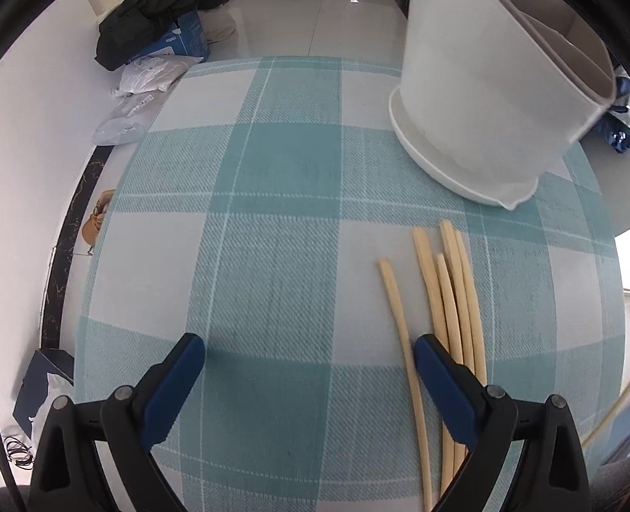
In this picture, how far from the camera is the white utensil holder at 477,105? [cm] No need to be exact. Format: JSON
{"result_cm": 8}

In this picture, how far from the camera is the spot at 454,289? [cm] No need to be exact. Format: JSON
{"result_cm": 12}

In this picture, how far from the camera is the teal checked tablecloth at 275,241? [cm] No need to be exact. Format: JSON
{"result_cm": 13}

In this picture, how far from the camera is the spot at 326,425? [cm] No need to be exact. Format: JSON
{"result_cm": 10}

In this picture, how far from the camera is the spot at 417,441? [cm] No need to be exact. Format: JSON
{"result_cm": 10}

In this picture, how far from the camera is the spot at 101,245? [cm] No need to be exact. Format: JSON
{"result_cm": 13}

